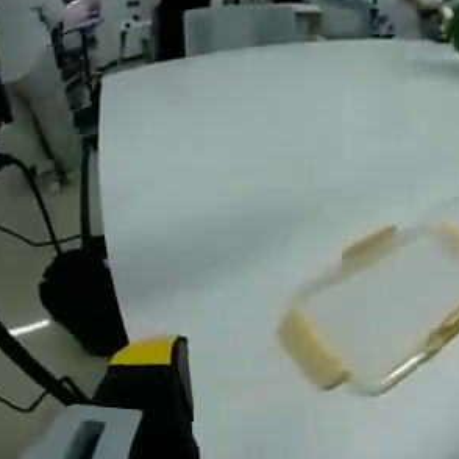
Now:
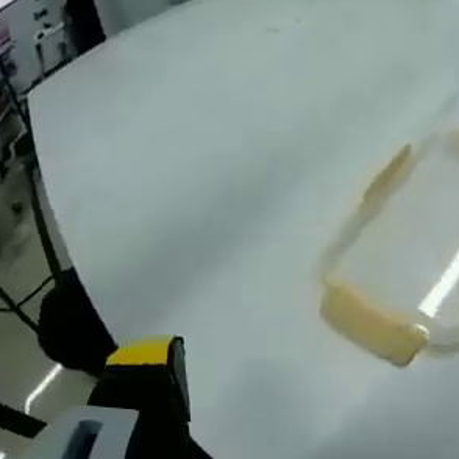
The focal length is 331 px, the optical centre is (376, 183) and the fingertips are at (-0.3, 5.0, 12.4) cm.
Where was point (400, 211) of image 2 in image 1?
[371, 277]
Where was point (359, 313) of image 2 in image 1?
[306, 340]
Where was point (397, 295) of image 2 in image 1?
[340, 337]
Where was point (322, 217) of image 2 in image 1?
[306, 264]
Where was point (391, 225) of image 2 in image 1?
[358, 286]
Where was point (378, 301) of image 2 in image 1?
[324, 337]
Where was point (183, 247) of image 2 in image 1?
[193, 254]
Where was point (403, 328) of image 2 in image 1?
[335, 363]
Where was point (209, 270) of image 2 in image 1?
[207, 276]
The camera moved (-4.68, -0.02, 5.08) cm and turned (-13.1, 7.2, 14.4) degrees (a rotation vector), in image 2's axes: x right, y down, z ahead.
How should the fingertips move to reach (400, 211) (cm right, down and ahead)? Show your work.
Same point in image 1: (371, 277)
Lens distortion: small
With the camera's turn undone = (371, 277) rotated by (13.1, -7.2, -14.4) degrees = (344, 203)
Disparity in x = 344 - 400 = -56 px
Pixels from centre = 344 - 376 = -32 px
Depth = (focal length × move right - pixels from centre × move ahead) / disparity = (331 × (-4.68) - (-32) × 5.08) / (-56) = (-1549.08 - (-162.56)) / (-56) = -1386.52 / (-56) = 24.8 cm
Right of the camera = (x - centre x) × depth / focal length = (400 - 376) × 24.8 / 331 = 1.8 cm
Down from the camera = (y - centre y) × depth / focal length = (211 - 183) × 24.8 / 331 = 2.1 cm
Offset = (right, down, depth) - fingertips = (1.8, 2.1, 24.8) - (-0.3, 5.0, 12.4) = (2.1, -2.9, 12.4) cm
Would the fingertips close on that exact spot? no
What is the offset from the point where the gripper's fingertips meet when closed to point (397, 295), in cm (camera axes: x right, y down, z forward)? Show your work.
Same point in image 1: (340, 337)
Lens distortion: large, but it has little effect on this depth
With the camera's turn undone = (340, 337) rotated by (13.1, -7.2, -14.4) degrees = (330, 263)
Disparity in x = 330 - 397 = -67 px
Pixels from centre = 330 - 376 = -46 px
Depth = (focal length × move right - pixels from centre × move ahead) / disparity = (331 × (-4.68) - (-46) × 5.08) / (-67) = (-1549.08 - (-233.68)) / (-67) = -1315.4 / (-67) = 19.6 cm
Right of the camera ≈ 1.3 cm
Down from the camera ≈ 6.9 cm
Offset = (right, down, depth) - fingertips = (1.3, 6.9, 19.6) - (-0.3, 5.0, 12.4) = (1.6, 1.9, 7.2) cm
Would the fingertips close on that exact spot? no
